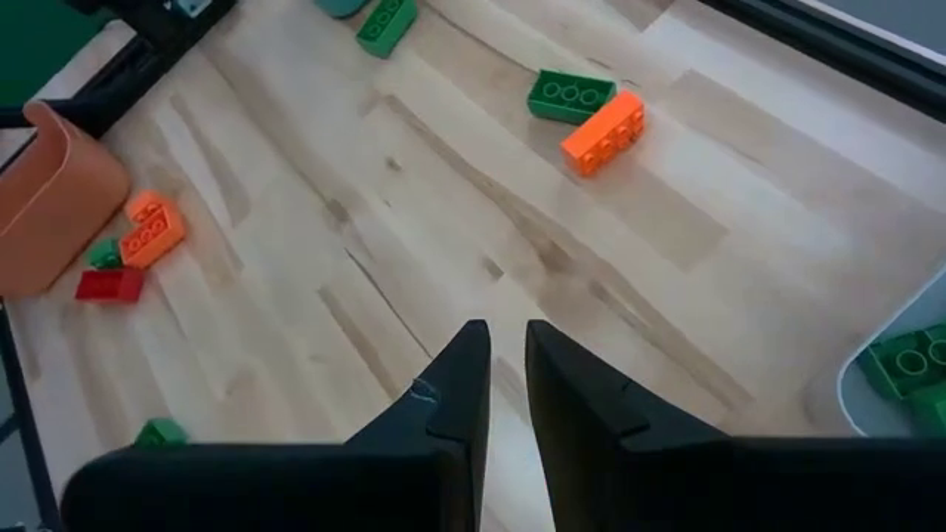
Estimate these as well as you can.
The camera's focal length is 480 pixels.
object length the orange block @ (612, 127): 7 cm
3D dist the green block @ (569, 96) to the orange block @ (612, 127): 6 cm
